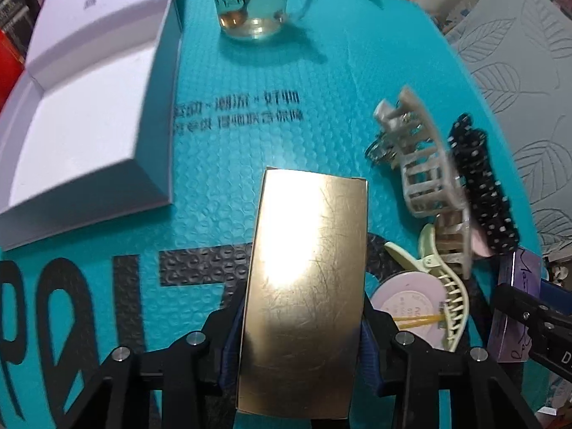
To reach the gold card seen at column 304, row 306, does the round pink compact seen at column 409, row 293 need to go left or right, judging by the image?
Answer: left
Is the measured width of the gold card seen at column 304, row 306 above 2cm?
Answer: yes
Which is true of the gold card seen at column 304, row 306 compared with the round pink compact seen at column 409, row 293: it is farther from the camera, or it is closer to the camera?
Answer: closer
